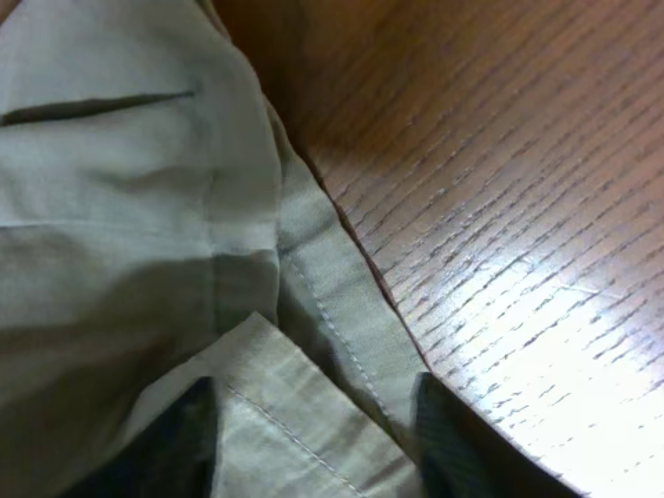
> Looking at this photo, is pixel (656, 56) or pixel (245, 386) farther from where the picture was taken?
Pixel (245, 386) is further away.
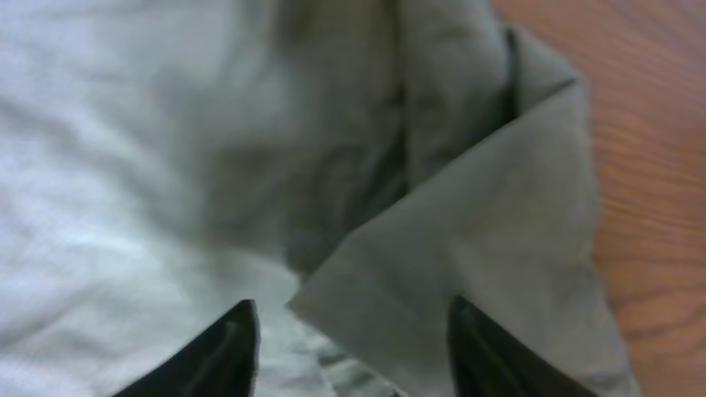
> Looking at this photo, is pixel (389, 120) or pixel (697, 224) farther from where the picture was taken?
Pixel (697, 224) is further away.
